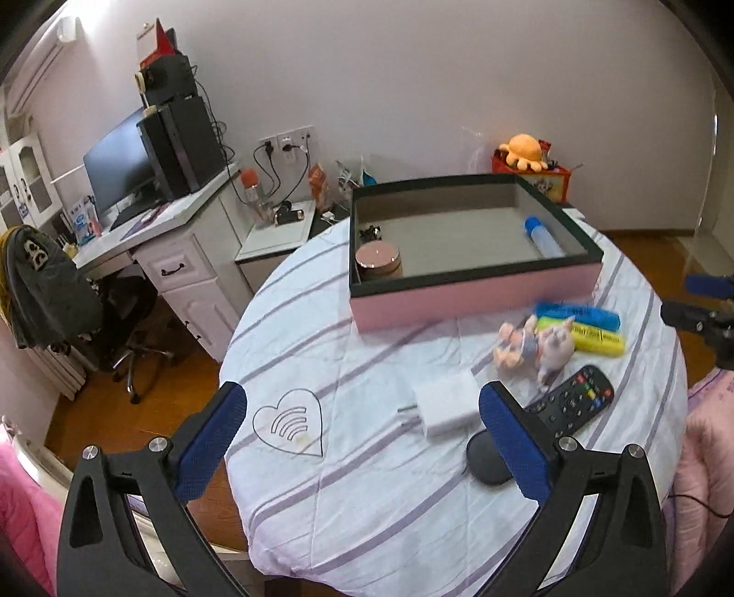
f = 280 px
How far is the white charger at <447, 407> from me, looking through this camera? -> Approximately 18.9 centimeters
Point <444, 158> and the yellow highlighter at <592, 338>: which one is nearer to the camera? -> The yellow highlighter at <592, 338>
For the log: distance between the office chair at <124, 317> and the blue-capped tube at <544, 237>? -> Approximately 150.2 centimeters
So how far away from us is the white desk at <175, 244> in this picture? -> Approximately 75.4 centimeters
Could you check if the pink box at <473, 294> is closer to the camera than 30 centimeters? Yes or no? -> Yes
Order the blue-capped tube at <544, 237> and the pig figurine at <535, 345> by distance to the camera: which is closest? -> The pig figurine
